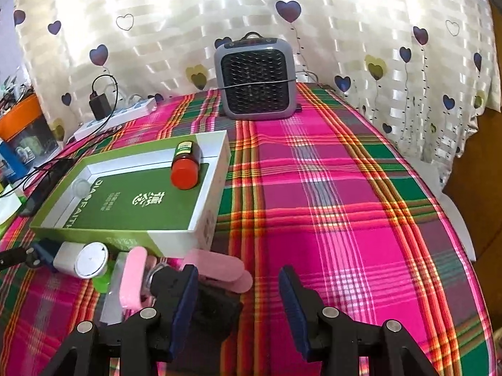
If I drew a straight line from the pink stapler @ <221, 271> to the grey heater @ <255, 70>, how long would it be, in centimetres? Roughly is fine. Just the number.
28
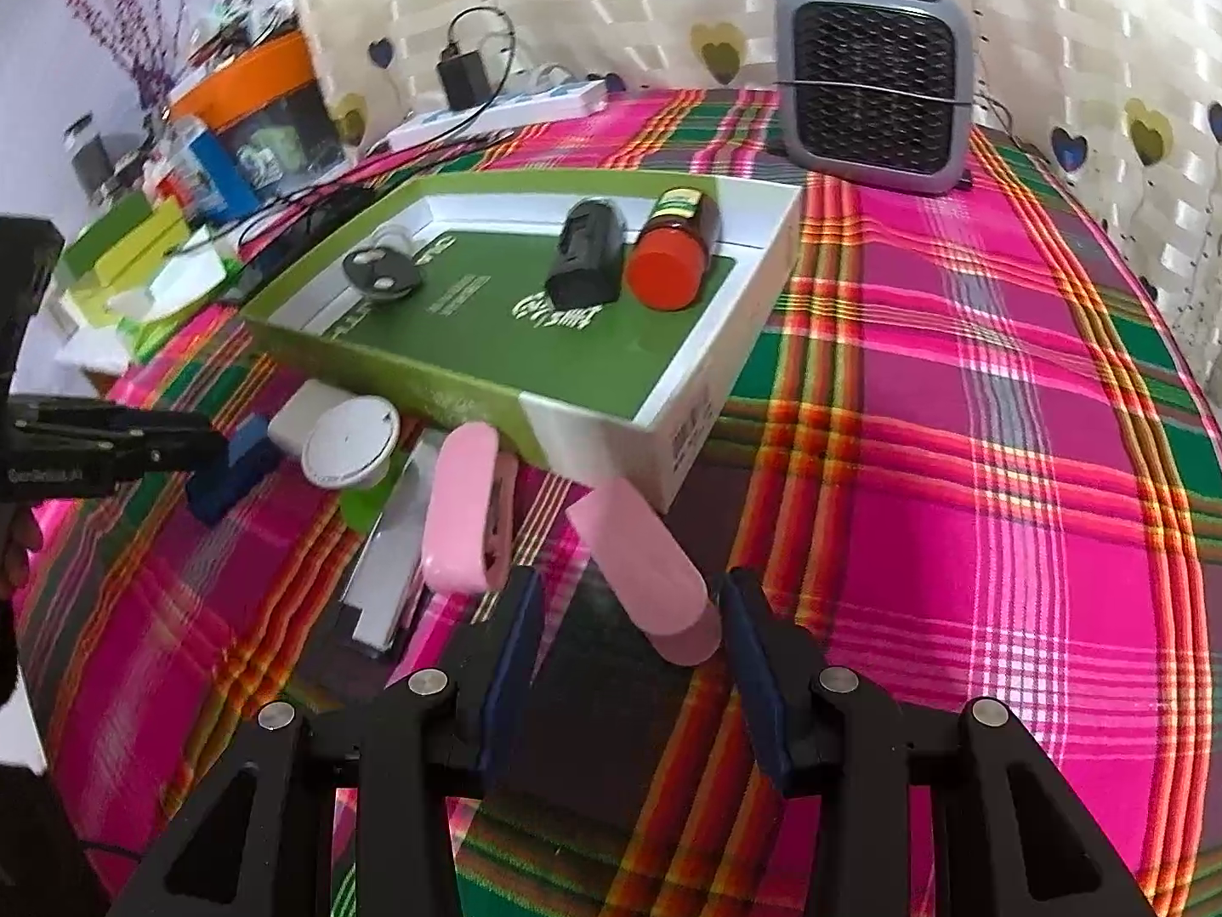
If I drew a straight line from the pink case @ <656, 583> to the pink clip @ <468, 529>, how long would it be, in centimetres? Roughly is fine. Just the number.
5
